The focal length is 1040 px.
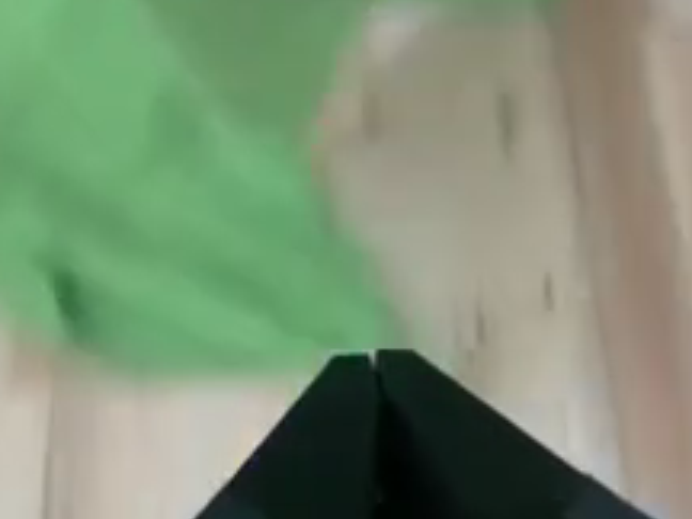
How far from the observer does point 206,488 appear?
15.98 inches

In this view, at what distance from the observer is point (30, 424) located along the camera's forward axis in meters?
0.439

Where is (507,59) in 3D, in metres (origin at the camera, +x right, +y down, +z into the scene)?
(0.067, -0.084, 0.438)

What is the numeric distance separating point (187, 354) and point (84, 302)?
0.168 feet

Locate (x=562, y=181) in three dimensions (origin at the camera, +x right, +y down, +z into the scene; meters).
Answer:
(0.083, -0.031, 0.412)

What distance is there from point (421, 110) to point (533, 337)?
111 mm

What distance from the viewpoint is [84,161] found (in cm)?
46.3

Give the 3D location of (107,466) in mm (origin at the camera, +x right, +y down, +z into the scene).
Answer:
(-98, 84, 421)

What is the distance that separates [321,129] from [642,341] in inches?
6.30

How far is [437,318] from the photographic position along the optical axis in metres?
0.405

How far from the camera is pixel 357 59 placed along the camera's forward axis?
0.457m

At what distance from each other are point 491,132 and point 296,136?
8.2cm

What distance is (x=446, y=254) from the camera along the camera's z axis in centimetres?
41.4

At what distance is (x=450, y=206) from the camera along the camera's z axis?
0.421m

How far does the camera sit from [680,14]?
42.4 centimetres

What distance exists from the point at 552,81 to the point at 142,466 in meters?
0.228

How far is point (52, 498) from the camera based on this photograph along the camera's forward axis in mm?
423

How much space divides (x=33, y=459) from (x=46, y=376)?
3.6 cm
